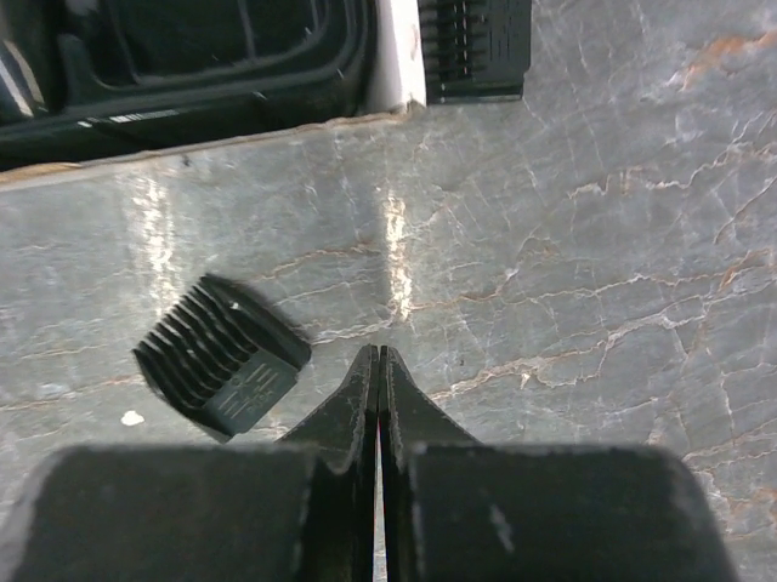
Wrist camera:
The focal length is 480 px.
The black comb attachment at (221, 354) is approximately 5.1 centimetres in width.
